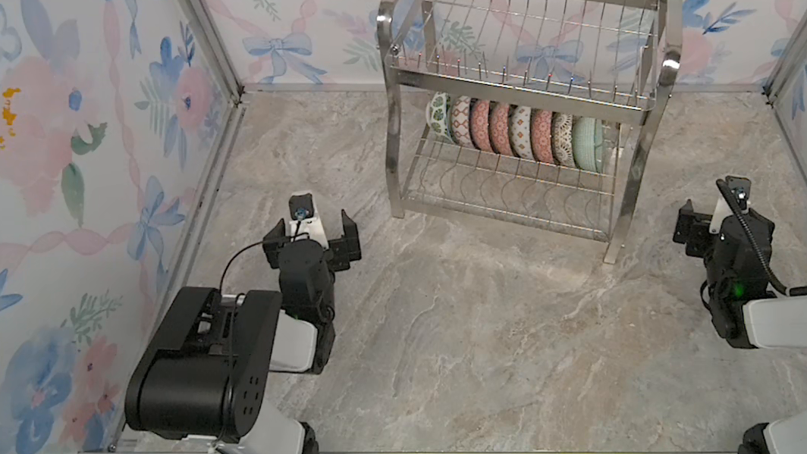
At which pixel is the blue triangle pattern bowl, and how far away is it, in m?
(462, 127), 1.025 m
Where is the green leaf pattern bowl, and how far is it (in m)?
(438, 114), 1.025 m
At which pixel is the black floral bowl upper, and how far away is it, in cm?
(541, 128), 100.1 cm
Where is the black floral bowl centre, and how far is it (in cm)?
(479, 115), 101.9 cm
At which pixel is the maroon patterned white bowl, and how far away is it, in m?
(563, 122), 1.007 m
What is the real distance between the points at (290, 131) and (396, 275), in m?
0.401
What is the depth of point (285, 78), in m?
1.253
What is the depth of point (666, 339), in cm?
89.3
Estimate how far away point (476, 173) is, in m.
1.088
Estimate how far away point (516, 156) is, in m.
1.044
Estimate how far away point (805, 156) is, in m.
1.185
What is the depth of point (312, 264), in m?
0.718
